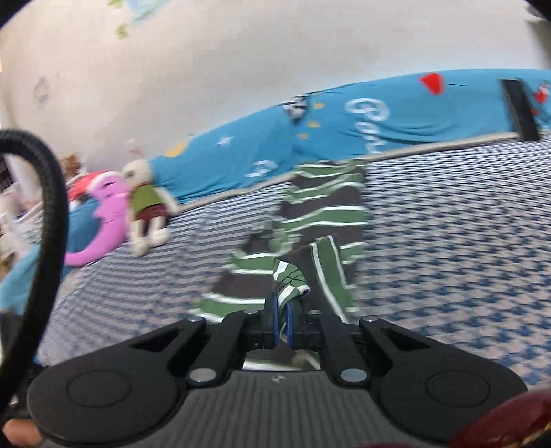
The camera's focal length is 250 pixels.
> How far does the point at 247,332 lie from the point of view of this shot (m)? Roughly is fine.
0.09 m
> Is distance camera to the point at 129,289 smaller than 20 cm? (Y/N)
N
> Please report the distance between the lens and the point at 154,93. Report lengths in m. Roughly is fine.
0.71 m
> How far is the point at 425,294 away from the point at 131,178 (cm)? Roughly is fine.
78 cm
